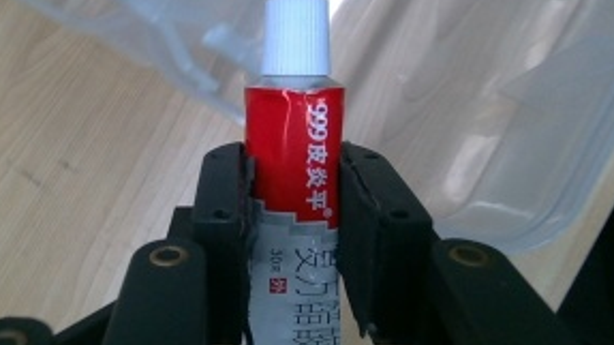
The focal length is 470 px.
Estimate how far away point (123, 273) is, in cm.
29.6
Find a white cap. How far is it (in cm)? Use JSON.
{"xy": [296, 33], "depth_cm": 9.7}
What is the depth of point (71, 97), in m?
0.310
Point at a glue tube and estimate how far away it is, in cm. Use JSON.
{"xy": [294, 99], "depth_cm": 9.4}
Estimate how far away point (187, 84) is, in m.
0.300
